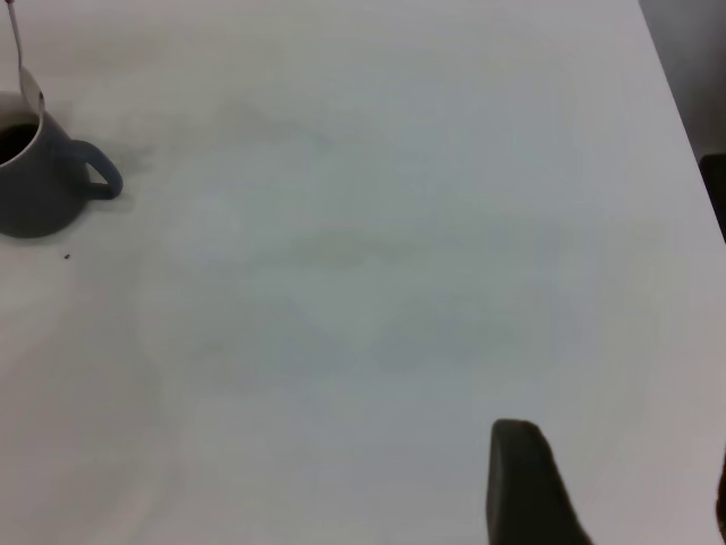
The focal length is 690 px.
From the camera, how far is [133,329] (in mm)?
512

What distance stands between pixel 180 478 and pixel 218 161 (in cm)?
26.7

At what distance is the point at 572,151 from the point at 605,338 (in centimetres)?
17.6

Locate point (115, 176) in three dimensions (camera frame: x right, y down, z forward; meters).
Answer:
(-0.193, -0.082, 0.556)

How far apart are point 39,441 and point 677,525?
0.423m

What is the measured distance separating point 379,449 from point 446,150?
0.268 metres

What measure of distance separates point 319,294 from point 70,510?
0.222 meters

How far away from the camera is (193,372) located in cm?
49.6

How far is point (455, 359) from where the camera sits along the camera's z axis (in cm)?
50.0

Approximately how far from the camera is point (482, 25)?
671 millimetres

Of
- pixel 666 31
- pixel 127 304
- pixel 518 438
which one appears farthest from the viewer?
pixel 666 31

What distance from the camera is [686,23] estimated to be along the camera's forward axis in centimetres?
102.1

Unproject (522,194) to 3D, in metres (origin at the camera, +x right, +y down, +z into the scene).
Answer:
(0.137, -0.069, 0.573)

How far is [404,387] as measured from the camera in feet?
1.607

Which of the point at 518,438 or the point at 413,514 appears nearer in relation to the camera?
the point at 518,438

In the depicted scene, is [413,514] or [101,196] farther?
[101,196]

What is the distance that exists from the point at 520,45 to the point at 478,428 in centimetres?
37.8

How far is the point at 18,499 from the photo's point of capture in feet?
1.483

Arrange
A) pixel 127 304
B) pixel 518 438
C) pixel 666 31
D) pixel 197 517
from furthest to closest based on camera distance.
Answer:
1. pixel 666 31
2. pixel 127 304
3. pixel 197 517
4. pixel 518 438

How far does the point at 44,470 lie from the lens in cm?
46.1

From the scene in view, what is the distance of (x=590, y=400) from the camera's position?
0.486 m

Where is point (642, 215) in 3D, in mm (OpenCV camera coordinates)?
(232, -51, 565)
